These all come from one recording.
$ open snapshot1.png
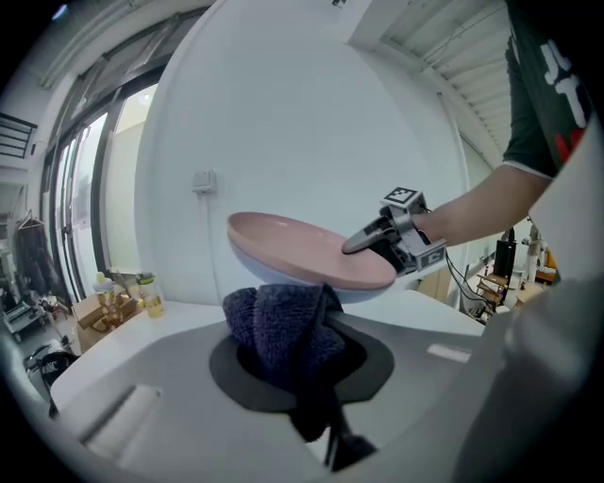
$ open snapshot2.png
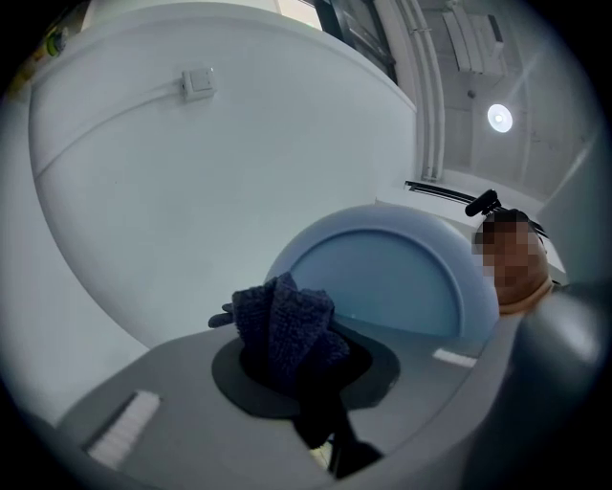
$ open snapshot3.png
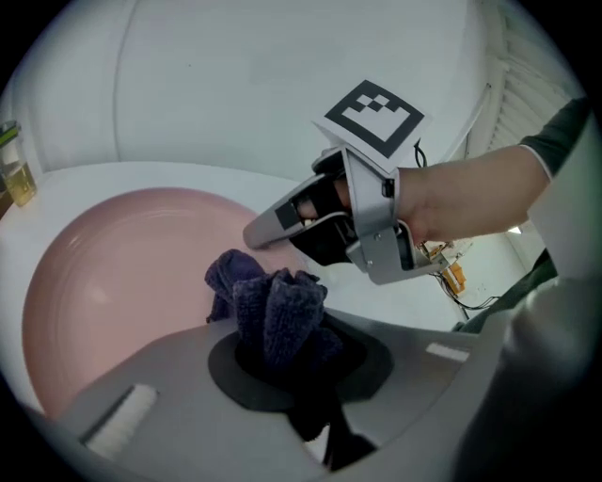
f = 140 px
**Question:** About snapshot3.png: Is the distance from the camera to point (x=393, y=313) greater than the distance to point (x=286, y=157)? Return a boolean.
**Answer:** false

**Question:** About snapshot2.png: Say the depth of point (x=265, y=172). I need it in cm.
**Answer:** 48.0 centimetres

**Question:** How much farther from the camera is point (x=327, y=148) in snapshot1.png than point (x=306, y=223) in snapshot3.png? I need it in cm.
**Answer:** 45.1 centimetres

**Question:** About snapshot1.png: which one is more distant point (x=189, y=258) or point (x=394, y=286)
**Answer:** point (x=394, y=286)

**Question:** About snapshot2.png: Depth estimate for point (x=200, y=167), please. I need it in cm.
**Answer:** 33.6 centimetres

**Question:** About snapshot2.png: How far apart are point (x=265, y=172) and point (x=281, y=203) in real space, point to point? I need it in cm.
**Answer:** 13.7 centimetres

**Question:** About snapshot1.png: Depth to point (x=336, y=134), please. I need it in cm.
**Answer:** 56.2 centimetres

